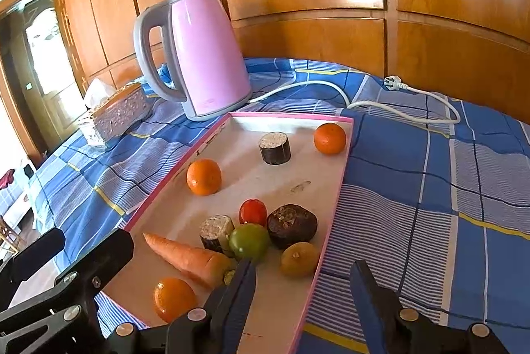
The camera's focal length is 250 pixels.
direction to move the carrot at <206, 266> to reach the yellow fruit at <299, 261>, left or right: right
To place the carrot at <206, 266> at the pink-rimmed tray at <308, 181>, the robot would have to move it horizontally to the right in the image.
Looking at the image, the carrot at <206, 266> is positioned relative to the pink-rimmed tray at <308, 181> in this vertical direction: down.
toward the carrot at <206, 266>, the camera-relative depth direction for the pink-rimmed tray at <308, 181>: closer
Pushing the yellow fruit at <299, 261> to the pink-rimmed tray at <308, 181> moves it, in depth from the camera, farther
